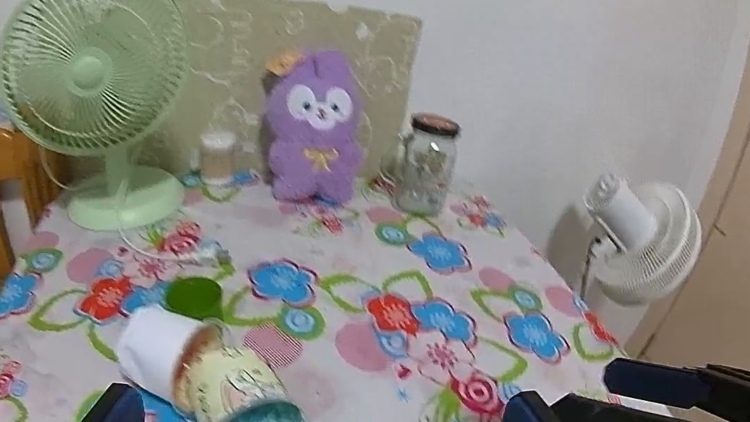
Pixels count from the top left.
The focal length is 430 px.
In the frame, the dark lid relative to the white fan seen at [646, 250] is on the left.
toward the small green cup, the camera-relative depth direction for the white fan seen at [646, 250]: closer
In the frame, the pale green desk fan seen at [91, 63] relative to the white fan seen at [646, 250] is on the left.
